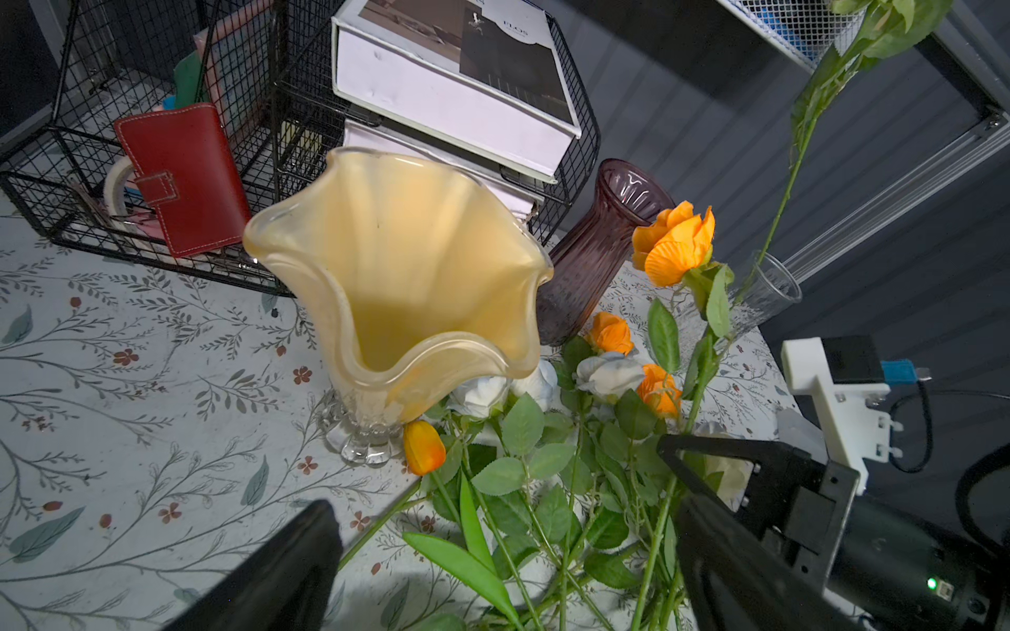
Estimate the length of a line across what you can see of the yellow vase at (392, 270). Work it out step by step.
Real span ≈ 12.1 cm
Edge pixels: (327, 163), (460, 382)
Span in pixels = √((460 - 327)² + (382 - 163)²) = 256 px
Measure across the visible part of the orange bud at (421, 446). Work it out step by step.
Real span ≈ 3.3 cm
Edge pixels: (405, 451), (442, 441)
Span in pixels = √((442 - 405)² + (451 - 441)²) = 38 px
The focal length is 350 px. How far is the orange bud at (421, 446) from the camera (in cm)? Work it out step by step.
Depth = focal length × real span / span in pixels = 350 × 3.3 / 38 = 30.4 cm
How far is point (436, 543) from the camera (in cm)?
28.7
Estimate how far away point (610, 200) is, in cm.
33.3
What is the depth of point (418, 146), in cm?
27.9
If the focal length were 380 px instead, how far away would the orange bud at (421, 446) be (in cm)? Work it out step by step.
Depth = focal length × real span / span in pixels = 380 × 3.3 / 38 = 33.0 cm
